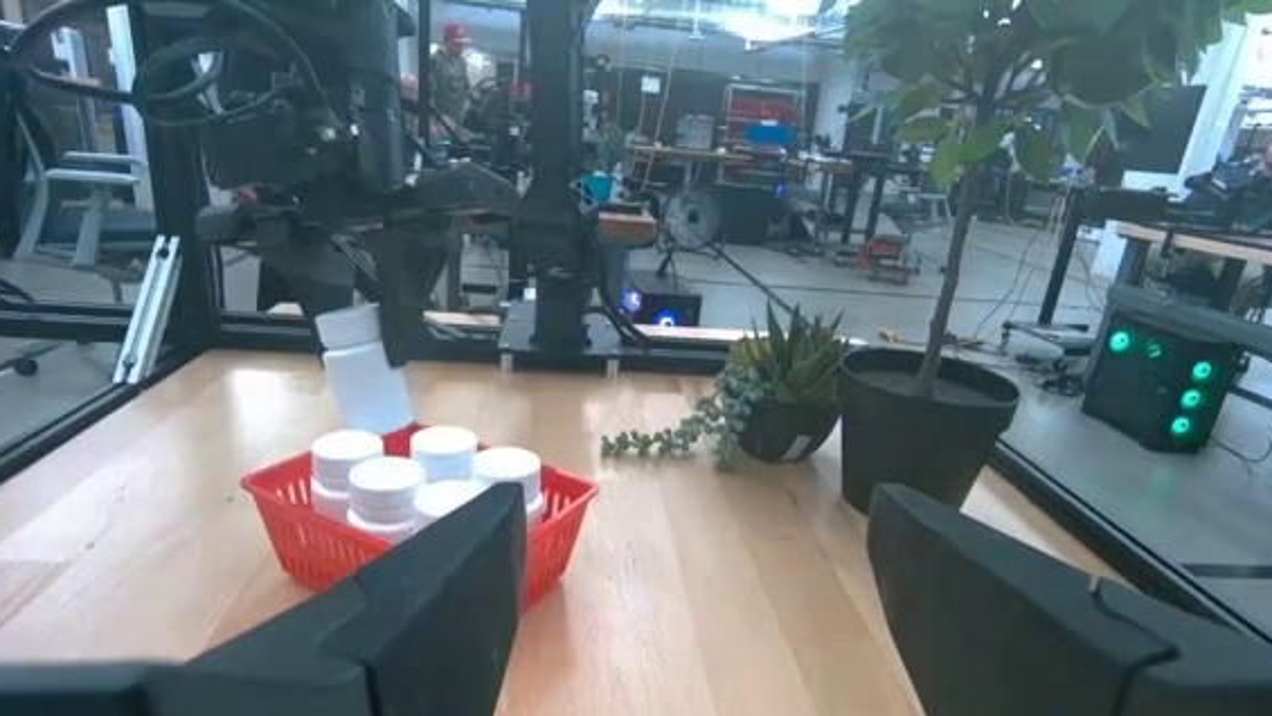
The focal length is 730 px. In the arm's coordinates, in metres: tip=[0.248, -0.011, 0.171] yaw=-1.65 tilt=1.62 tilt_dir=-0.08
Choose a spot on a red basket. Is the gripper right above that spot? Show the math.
Red basket: at (323, 548)
Going straight down, the gripper lands: below the image
Gap right in the image: about -0.150 m
Gap up in the image: about 0.215 m
Image right, in the arm's axes = (cos(yaw), sin(yaw)) = (cos(-1.65), sin(-1.65)) = (-0.079, -0.997)
Image up, in the arm's axes = (-sin(yaw), cos(yaw)) = (0.997, -0.079)
Move = gap right * image right + gap up * image up = -0.150 * (-0.079, -0.997) + 0.215 * (0.997, -0.079) = (0.226, 0.133) m
Goal = tip + move = (0.248, -0.011) + (0.226, 0.133) = (0.474, 0.122) m
Distance to move = sqrt(0.226^2 + 0.133^2) = 0.262 m
Lined up (within 0.02 m)? 0.262 >= 0.02, so no
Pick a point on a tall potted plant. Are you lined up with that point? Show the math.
Tall potted plant: at (987, 57)
Going straight down, the gripper lands: below the image
Gap right in the image: about 0.171 m
Gap up in the image: about 0.334 m
Image right, in the arm's axes = (cos(yaw), sin(yaw)) = (cos(-1.65), sin(-1.65)) = (-0.079, -0.997)
Image up, in the arm's axes = (-sin(yaw), cos(yaw)) = (0.997, -0.079)
Move = gap right * image right + gap up * image up = 0.171 * (-0.079, -0.997) + 0.334 * (0.997, -0.079) = (0.319, -0.197) m
Goal = tip + move = (0.248, -0.011) + (0.319, -0.197) = (0.567, -0.208) m
Distance to move = sqrt(0.319^2 + (-0.197)^2) = 0.375 m
Lined up (within 0.02 m)? 0.375 >= 0.02, so no
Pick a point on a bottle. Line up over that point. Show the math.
Bottle: at (372, 395)
Going straight down, the gripper lands: below the image
Gap right in the image: about -0.148 m
Gap up in the image: about 0.282 m
Image right, in the arm's axes = (cos(yaw), sin(yaw)) = (cos(-1.65), sin(-1.65)) = (-0.079, -0.997)
Image up, in the arm's axes = (-sin(yaw), cos(yaw)) = (0.997, -0.079)
Move = gap right * image right + gap up * image up = -0.148 * (-0.079, -0.997) + 0.282 * (0.997, -0.079) = (0.293, 0.125) m
Goal = tip + move = (0.248, -0.011) + (0.293, 0.125) = (0.541, 0.114) m
Distance to move = sqrt(0.293^2 + 0.125^2) = 0.319 m
Lined up to begin with (within 0.02 m)? 0.319 >= 0.02, so no
